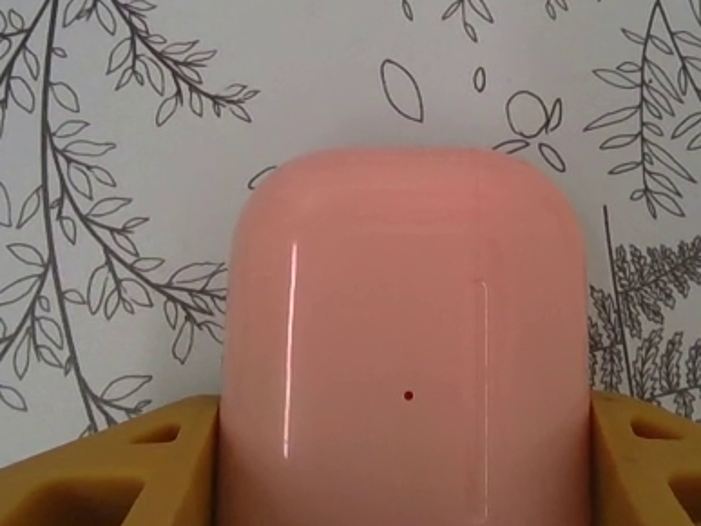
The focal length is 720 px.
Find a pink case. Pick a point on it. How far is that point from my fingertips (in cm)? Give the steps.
Where the fingertips would meet: at (404, 436), depth ≈ 9.4 cm
Pink case: at (404, 468), depth ≈ 7.8 cm
Forward = object depth - fingertip depth = 7.8 - 9.4 = -1.6 cm
Right of the fingertips ≈ 0.0 cm
Down from the fingertips ≈ -0.2 cm
Distance = √(forward² + right² + down²) = √((-1.6)² + 0.0² + (-0.2)²) = 1.6 cm
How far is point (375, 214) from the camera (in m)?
0.084
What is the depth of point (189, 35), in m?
0.108
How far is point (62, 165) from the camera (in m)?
0.104
